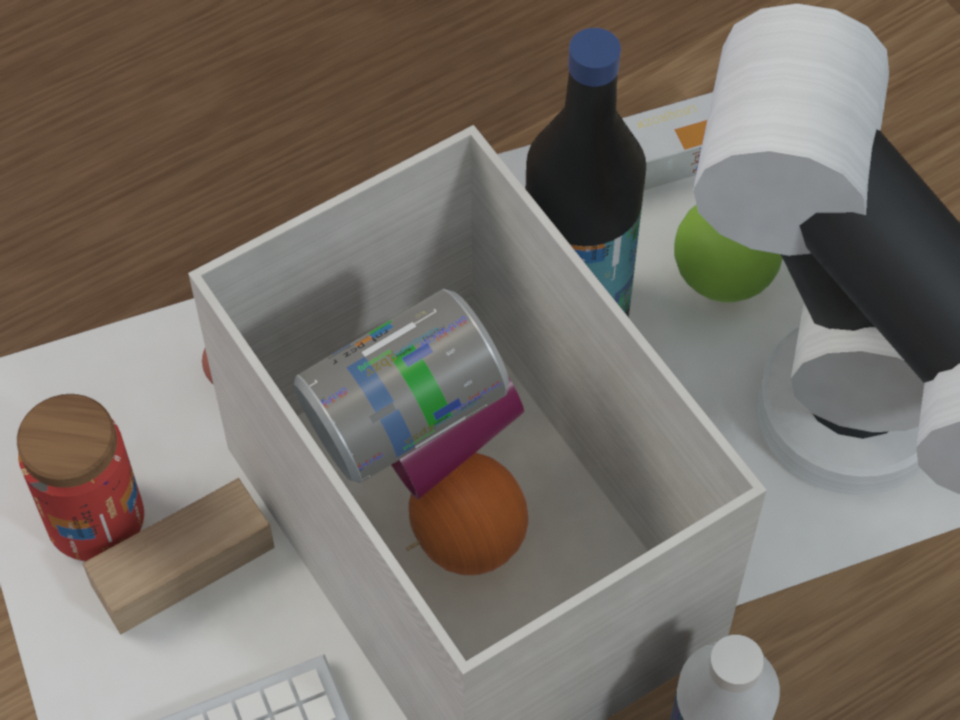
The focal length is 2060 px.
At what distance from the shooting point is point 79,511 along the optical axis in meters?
1.292

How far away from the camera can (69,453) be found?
1266mm

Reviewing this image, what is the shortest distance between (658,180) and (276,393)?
44.2cm

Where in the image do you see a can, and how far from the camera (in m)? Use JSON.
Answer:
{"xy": [402, 385], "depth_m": 1.190}

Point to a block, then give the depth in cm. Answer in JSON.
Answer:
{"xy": [179, 555], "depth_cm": 132.5}

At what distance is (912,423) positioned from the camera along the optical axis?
130.7 centimetres

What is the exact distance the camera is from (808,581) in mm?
1355

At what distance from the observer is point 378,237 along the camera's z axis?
4.255 ft

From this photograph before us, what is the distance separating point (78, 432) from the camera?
1.274 m

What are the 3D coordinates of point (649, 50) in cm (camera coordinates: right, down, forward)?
(19.8, -36.1, 240.3)

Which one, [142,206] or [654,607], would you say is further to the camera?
[142,206]

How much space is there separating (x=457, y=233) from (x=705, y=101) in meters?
0.263

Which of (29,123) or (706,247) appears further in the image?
(29,123)

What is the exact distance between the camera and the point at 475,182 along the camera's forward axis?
1303mm

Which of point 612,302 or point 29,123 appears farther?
point 29,123

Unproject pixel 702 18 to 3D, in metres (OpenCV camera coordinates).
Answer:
(0.262, -0.402, 2.428)

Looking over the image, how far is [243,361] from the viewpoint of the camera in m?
1.199

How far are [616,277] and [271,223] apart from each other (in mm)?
985

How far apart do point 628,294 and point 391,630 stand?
318 mm
